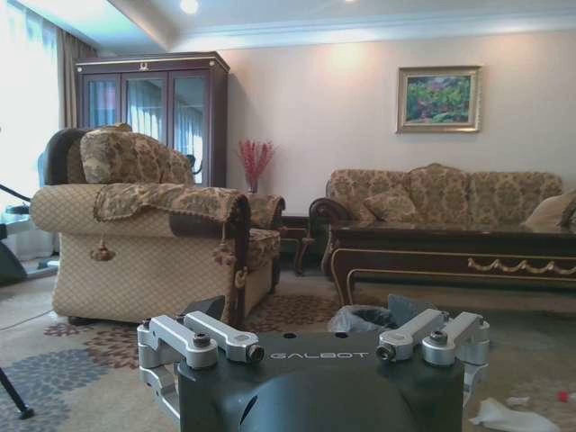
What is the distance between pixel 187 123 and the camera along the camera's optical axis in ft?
11.324

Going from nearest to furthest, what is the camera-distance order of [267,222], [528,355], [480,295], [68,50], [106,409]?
[106,409] → [528,355] → [267,222] → [480,295] → [68,50]

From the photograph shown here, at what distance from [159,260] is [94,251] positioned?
0.861 ft

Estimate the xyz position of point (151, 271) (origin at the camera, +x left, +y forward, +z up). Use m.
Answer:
(0.604, 1.552, -0.220)

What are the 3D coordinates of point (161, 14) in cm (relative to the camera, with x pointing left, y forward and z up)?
(125.9, 346.7, 204.2)

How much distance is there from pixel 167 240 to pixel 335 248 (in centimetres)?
73.9

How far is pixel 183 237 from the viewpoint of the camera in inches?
56.49

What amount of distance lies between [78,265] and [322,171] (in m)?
2.493

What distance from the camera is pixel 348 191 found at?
128.15 inches

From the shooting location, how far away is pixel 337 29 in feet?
11.579

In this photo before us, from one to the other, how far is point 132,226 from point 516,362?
5.301 feet

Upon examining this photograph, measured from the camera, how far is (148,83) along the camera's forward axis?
3.473 metres

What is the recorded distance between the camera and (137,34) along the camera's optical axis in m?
3.468

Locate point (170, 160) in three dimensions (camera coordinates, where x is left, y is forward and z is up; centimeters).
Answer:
(71.1, 212.0, 36.4)

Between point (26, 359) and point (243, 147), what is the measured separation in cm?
258.7

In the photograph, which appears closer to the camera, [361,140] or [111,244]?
[111,244]

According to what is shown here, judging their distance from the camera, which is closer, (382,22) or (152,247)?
(152,247)

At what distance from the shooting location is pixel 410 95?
3.428 meters

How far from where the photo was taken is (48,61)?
11.403ft

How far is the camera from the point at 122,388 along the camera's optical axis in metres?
1.116

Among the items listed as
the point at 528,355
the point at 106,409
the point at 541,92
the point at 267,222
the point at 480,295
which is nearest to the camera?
the point at 106,409

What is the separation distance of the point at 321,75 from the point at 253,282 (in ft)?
8.465
